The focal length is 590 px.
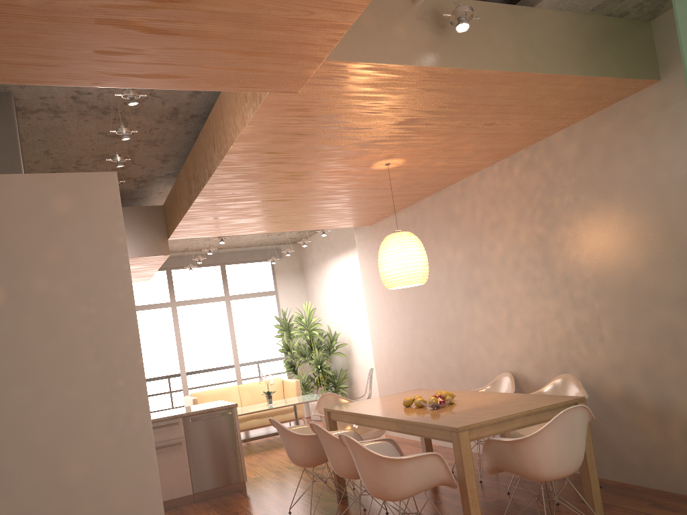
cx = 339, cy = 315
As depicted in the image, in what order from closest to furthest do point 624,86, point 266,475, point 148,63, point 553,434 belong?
1. point 148,63
2. point 553,434
3. point 624,86
4. point 266,475

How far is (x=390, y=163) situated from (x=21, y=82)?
3.10m

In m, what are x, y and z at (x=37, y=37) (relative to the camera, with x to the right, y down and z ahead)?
(-1.03, -0.95, 2.03)

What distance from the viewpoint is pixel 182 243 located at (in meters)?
10.2

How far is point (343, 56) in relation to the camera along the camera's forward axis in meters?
2.94

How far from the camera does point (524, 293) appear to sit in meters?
5.29

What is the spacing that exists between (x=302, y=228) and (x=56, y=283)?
16.4ft

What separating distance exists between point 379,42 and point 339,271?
7.47m

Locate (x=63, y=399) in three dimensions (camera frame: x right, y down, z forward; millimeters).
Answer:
(-1092, 334, 2344)

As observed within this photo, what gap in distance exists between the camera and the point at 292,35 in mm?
2269

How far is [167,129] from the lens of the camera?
199 inches

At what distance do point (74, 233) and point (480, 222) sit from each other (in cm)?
415

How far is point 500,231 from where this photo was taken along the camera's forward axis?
18.0ft

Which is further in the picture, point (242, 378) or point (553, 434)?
point (242, 378)

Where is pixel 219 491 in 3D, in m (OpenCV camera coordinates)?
(-1.22, 1.79, 6.00)

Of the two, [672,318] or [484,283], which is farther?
[484,283]

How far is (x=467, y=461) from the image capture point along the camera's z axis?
3.48 metres

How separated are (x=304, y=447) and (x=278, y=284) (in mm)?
7396

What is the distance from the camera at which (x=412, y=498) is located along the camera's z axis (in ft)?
16.3

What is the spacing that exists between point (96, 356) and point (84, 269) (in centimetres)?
36

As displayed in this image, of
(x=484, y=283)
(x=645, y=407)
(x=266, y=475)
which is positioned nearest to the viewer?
(x=645, y=407)

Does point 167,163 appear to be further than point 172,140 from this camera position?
Yes

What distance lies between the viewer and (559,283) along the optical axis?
193 inches
